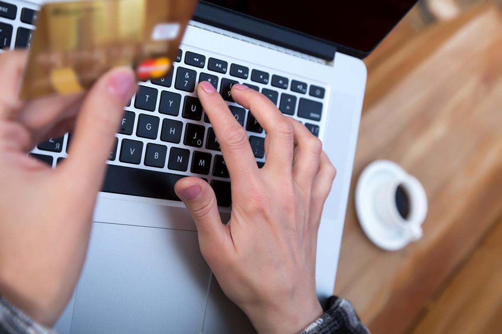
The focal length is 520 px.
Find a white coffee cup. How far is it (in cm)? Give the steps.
Position in the image: (413, 205)
Edges: (394, 177), (415, 240)
Size in the image = √((415 − 394)² + (240 − 177)²) = 66 px
Actual size ≈ 7.8 cm
Depth = focal length × actual size ÷ size in the image = 520 × 7.8 ÷ 66 = 61.5 cm
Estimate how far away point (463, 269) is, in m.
0.70
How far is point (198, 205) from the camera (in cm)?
42.3
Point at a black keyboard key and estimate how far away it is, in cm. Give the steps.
Position in the image: (140, 182)
Edges: (105, 178), (173, 186)
Size in the image = √((173 − 105)² + (186 − 178)²) = 68 px
Actual size ≈ 5.9 cm
Depth = focal length × actual size ÷ size in the image = 520 × 5.9 ÷ 68 = 45.1 cm
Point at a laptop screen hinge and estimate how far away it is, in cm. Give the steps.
Position in the image: (260, 43)
Edges: (190, 22), (332, 64)
Size in the image = √((332 − 190)² + (64 − 22)²) = 148 px
Actual size ≈ 14.0 cm
Depth = focal length × actual size ÷ size in the image = 520 × 14.0 ÷ 148 = 49.2 cm
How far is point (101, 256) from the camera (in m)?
0.44
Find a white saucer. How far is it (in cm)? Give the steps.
Position in the image: (369, 206)
Edges: (371, 163), (384, 249)
Size in the image = √((384 − 371)² + (249 − 163)²) = 87 px
Actual size ≈ 10.7 cm
Depth = focal length × actual size ÷ size in the image = 520 × 10.7 ÷ 87 = 64.0 cm
